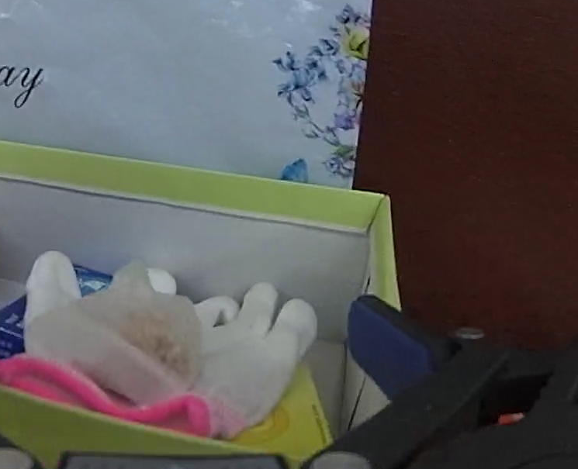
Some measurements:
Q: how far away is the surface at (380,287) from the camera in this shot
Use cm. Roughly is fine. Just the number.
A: 20
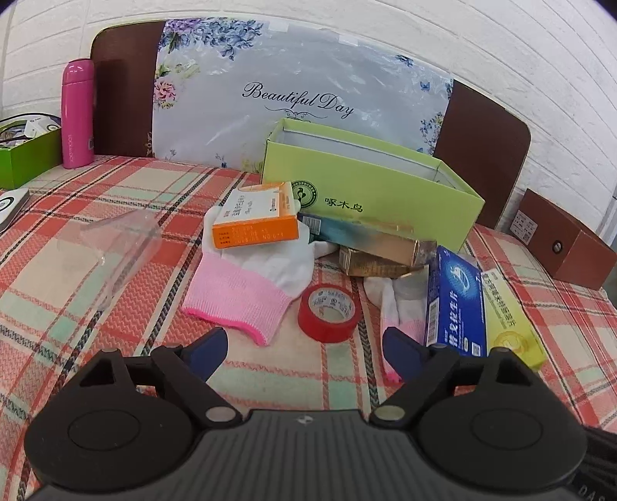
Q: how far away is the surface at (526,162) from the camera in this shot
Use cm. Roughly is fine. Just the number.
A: 45
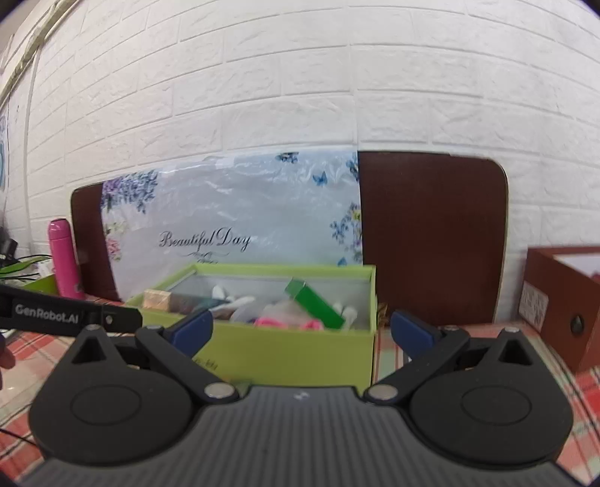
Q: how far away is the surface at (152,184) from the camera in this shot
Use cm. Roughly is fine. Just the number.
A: 41
